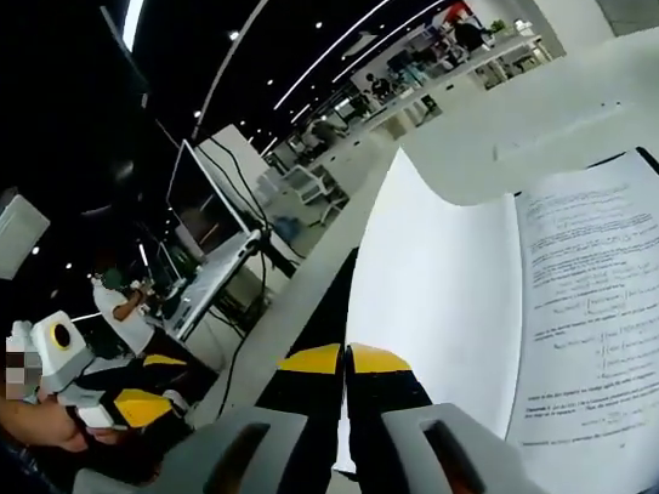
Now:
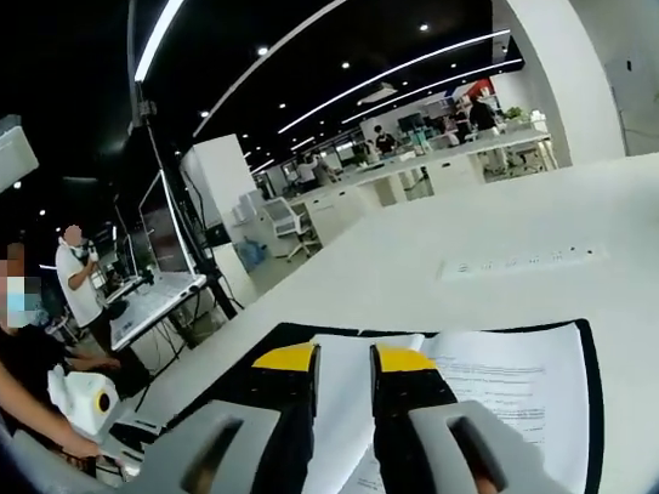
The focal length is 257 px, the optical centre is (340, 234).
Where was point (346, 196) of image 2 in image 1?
[361, 144]
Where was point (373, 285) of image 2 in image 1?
[434, 184]
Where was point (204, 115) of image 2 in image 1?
[197, 115]
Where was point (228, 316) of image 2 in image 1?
[288, 274]
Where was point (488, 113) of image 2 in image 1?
[473, 31]
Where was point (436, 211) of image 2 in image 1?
[462, 118]
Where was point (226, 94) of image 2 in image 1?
[212, 88]
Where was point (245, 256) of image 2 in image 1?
[279, 232]
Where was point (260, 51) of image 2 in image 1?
[232, 36]
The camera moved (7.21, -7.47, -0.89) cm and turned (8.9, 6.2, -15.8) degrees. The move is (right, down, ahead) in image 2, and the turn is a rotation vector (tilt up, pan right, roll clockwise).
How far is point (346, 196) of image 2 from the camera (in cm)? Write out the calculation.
In image 1: (361, 144)
Lens distortion: small
Corrected for the turn = (361, 144) rotated by (-8.9, -6.2, 15.8) degrees = (350, 192)
Parallax in x = 350 - 346 = 4 px, too small to triangulate
Estimated depth ≈ 271.3 cm
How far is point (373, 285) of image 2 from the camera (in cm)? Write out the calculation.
In image 1: (434, 184)
Lens distortion: too large to triangulate
Estimated depth ≈ 47.7 cm
